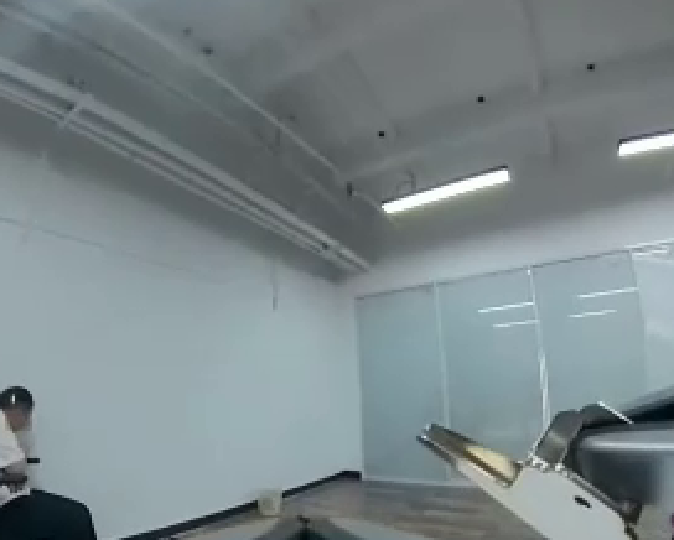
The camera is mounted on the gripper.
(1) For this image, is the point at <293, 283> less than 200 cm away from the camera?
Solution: No.
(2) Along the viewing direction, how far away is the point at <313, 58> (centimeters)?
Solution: The point at <313, 58> has a depth from the camera of 283.6 cm.
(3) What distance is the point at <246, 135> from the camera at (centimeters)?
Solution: The estimated depth of the point at <246, 135> from the camera is 307.1 cm.
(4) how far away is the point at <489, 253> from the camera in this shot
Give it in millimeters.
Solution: Looking through the camera, the point at <489, 253> is about 4249 mm away.
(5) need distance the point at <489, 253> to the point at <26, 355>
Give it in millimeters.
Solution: The real-world distance between the point at <489, 253> and the point at <26, 355> is approximately 4415 mm.
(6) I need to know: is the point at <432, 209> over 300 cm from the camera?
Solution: Yes.
